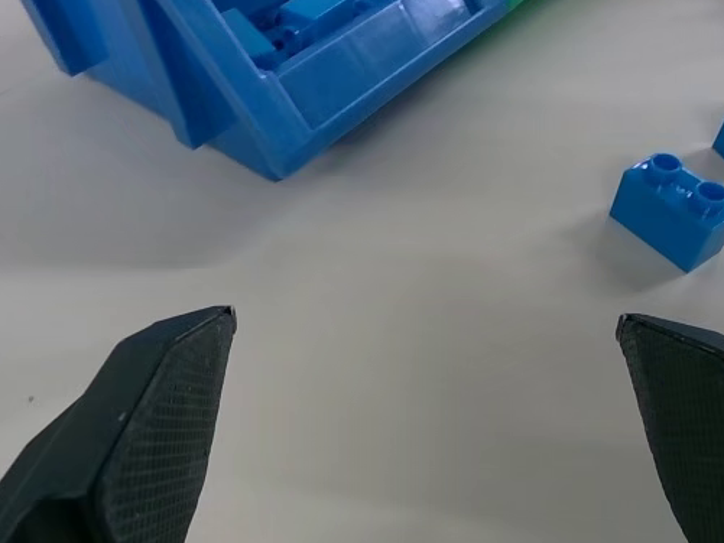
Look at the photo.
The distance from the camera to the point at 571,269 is 6.5 inches.
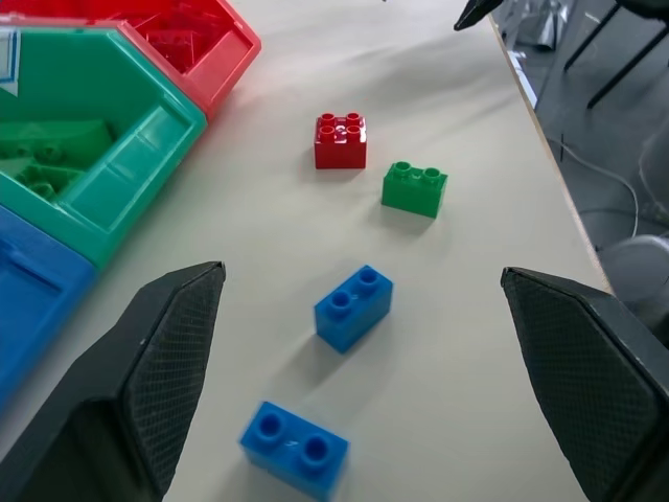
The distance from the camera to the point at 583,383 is 2.8 inches.
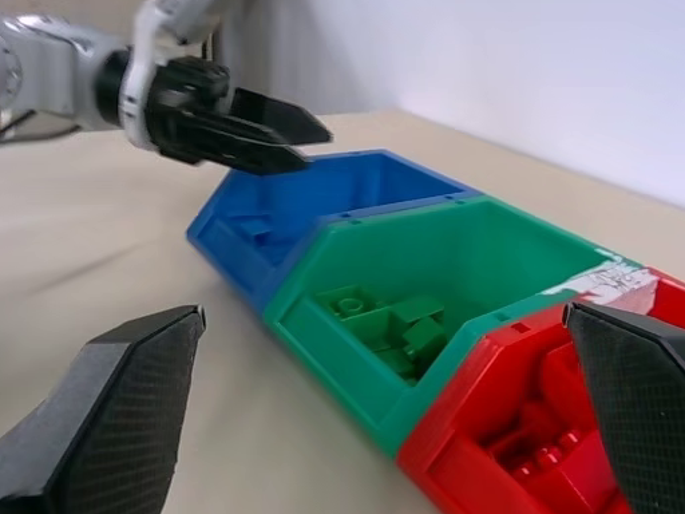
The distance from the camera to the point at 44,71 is 12.5 inches.
